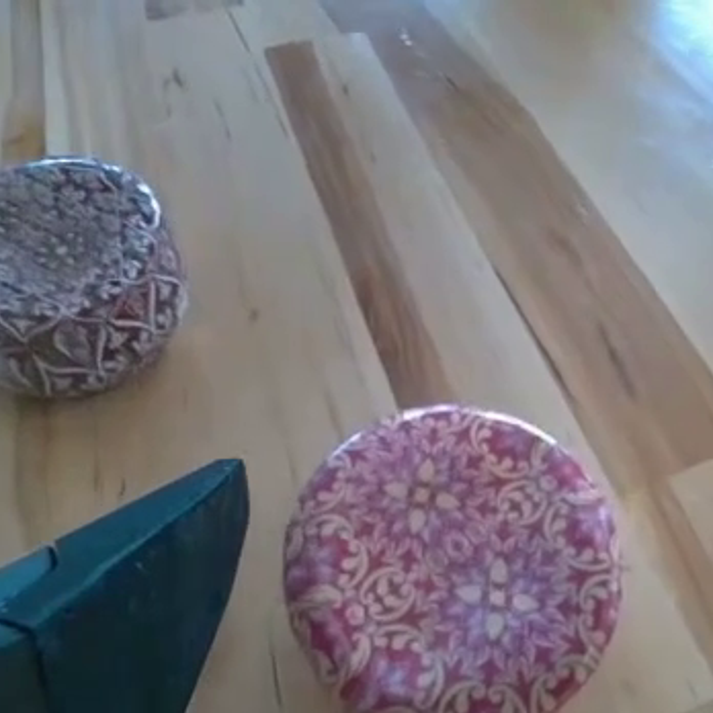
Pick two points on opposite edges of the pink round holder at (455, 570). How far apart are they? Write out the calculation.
Physical span: about 6.0 cm
Opposite edges: (285, 571), (619, 571)
Span in the image = 619 - 285 = 334 px
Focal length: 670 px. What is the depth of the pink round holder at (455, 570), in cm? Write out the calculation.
Distance from the camera = focal length * physical span / span in the image = 670 * 6.0 / 334 = 12.0 cm
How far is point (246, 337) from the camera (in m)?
0.197
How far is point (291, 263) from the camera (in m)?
0.213
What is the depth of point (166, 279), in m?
0.175
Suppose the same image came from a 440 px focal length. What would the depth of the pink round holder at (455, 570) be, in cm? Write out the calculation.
Distance from the camera = focal length * physical span / span in the image = 440 * 6.0 / 334 = 7.9 cm
